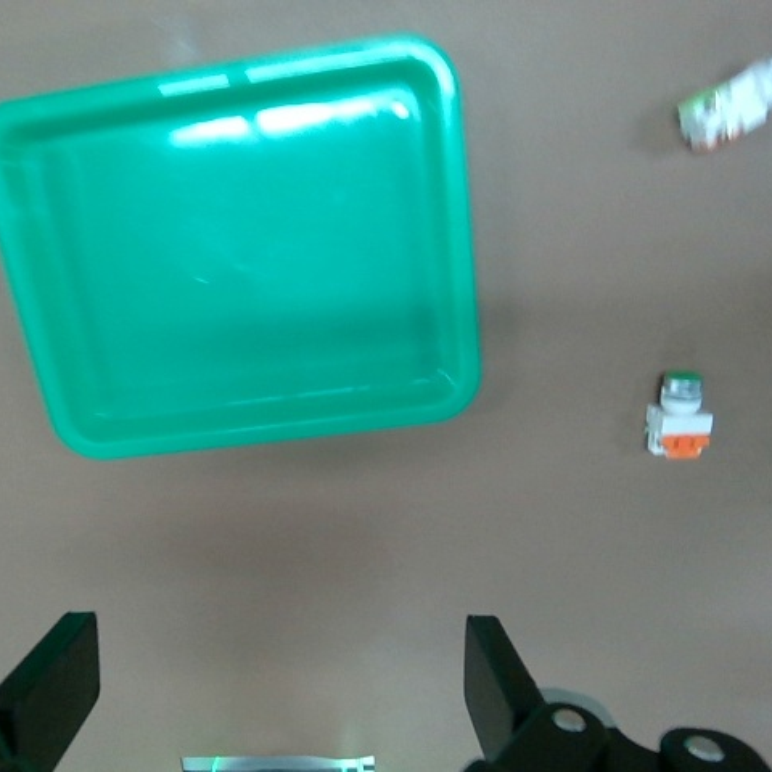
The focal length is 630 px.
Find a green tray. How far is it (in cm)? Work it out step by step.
Pixel: (16, 290)
Opposite edges: (11, 294), (470, 219)
Size in pixels = sqrt((470 - 11)^2 + (294 - 219)^2) = 465 px
Real size ≈ 33.3 cm
Distance from the camera = focal length * real size / size in pixels = 630 * 33.3 / 465 = 45.1 cm
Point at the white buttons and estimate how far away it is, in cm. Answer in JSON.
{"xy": [682, 420], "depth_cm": 47.0}
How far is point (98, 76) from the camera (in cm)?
43.1
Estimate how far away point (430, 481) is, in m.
0.521
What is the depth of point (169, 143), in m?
0.441
